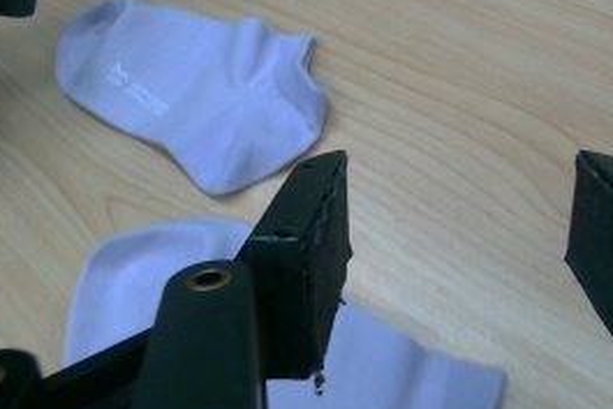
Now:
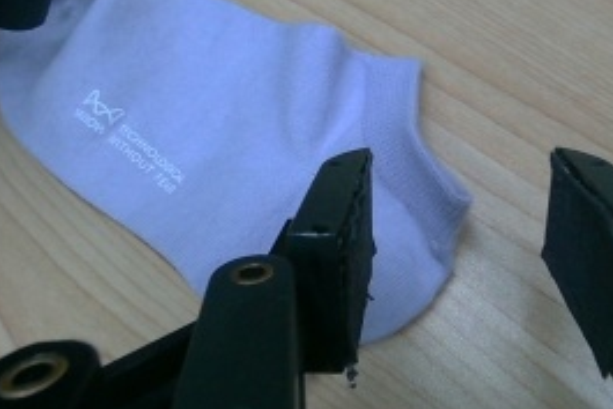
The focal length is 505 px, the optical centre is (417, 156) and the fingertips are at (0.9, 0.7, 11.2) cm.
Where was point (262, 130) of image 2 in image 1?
[217, 78]
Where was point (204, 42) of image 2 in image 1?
[185, 39]
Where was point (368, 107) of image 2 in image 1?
[279, 60]
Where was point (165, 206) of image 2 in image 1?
[157, 122]
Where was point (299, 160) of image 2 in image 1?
[237, 90]
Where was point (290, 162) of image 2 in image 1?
[232, 91]
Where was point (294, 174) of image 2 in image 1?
[234, 97]
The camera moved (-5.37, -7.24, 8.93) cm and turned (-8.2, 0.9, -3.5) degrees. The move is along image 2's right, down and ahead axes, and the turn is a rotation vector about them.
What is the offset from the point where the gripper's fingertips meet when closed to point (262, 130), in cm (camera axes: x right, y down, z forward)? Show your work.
In image 1: (217, 78)
Lens distortion: small
Without the rotation = (217, 78) rotated by (8.2, -0.9, 3.5) degrees = (208, -12)
Shift in y = -12 − 130 = -142 px
Pixels from centre = -12 − 156 = -168 px
Depth = (focal length × move down − pixels from centre × move ahead) / shift = (505 × (-7.24) − (-168) × 8.93) / (-142) = (-3656.2 − (-1500.24)) / (-142) = -2155.96 / (-142) = 15.2 cm
Right of the camera = (x − centre x) × depth / focal length = (262 − 417) × 15.2 / 505 = -4.7 cm
Down from the camera = (y − centre y) × depth / focal length = (130 − 156) × 15.2 / 505 = -0.8 cm
Offset = (right, down, depth) − fingertips = (-4.7, -0.8, 15.2) − (0.9, 0.7, 11.2) = (-5.6, -1.5, 4.0) cm
Is that point where the fingertips would close? no
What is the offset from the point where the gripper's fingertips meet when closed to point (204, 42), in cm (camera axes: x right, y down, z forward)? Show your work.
In image 1: (185, 39)
Lens distortion: small
Without the rotation = (185, 39) rotated by (8.2, -0.9, 3.5) degrees = (174, -57)
Shift in y = -57 − 42 = -99 px
Pixels from centre = -57 − 156 = -213 px
Depth = (focal length × move down − pixels from centre × move ahead) / shift = (505 × (-7.24) − (-213) × 8.93) / (-99) = (-3656.2 − (-1902.09)) / (-99) = -1754.11 / (-99) = 17.7 cm
Right of the camera = (x − centre x) × depth / focal length = (204 − 417) × 17.7 / 505 = -7.5 cm
Down from the camera = (y − centre y) × depth / focal length = (42 − 156) × 17.7 / 505 = -4.0 cm
Offset = (right, down, depth) − fingertips = (-7.5, -4.0, 17.7) − (0.9, 0.7, 11.2) = (-8.4, -4.7, 6.5) cm
Is that point where the fingertips would close? no
